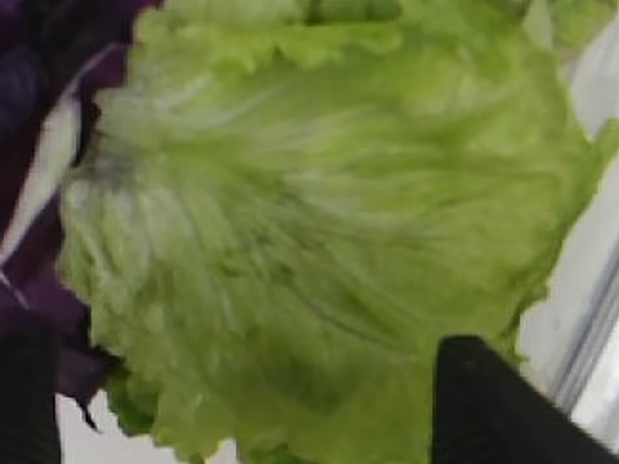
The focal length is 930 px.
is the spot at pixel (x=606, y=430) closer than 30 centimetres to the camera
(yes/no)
yes

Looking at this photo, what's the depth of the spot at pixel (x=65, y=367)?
It's about 18.2 centimetres away.

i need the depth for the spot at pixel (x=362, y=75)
It's about 14.3 centimetres away.

